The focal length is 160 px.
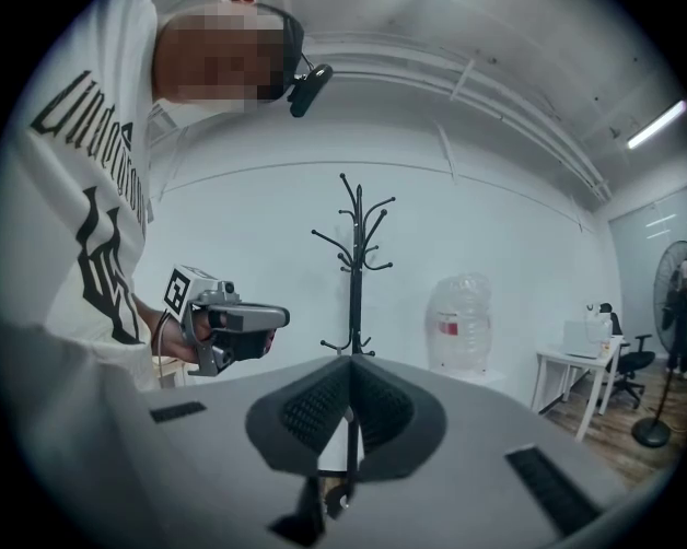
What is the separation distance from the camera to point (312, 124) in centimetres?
101.7

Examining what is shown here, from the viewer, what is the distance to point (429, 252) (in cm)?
89.2

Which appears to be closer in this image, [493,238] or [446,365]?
[446,365]

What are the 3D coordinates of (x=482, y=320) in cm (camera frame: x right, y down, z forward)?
(62.4, 21.1, 59.5)

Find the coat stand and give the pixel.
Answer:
(352,258)

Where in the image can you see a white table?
(571, 363)

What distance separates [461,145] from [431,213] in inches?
35.03

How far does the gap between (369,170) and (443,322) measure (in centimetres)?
99.2

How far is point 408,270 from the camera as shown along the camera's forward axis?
0.88 m

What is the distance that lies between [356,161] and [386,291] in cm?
86.2

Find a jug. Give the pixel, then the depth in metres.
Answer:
[462, 323], 0.622 metres

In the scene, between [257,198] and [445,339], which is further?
[257,198]

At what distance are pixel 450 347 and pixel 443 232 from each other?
66.6cm

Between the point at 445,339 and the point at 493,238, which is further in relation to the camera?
the point at 493,238

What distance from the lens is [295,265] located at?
0.88 metres

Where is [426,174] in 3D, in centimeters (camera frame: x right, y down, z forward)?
(57.1, -69.6, 96.8)

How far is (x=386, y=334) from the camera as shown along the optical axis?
82.3 centimetres

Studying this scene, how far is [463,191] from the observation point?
0.96 meters

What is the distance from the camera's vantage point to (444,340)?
680 millimetres

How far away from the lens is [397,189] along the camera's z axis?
0.94 meters
